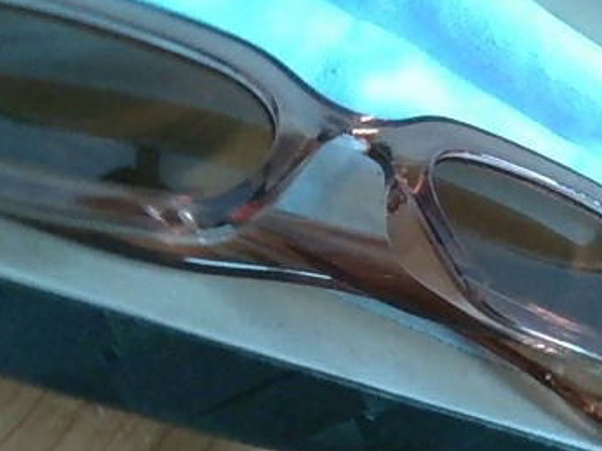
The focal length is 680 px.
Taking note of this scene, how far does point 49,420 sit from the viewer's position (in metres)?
0.11

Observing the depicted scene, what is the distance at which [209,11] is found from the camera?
0.13 metres

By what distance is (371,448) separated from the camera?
72 mm

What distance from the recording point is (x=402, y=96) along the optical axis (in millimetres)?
137
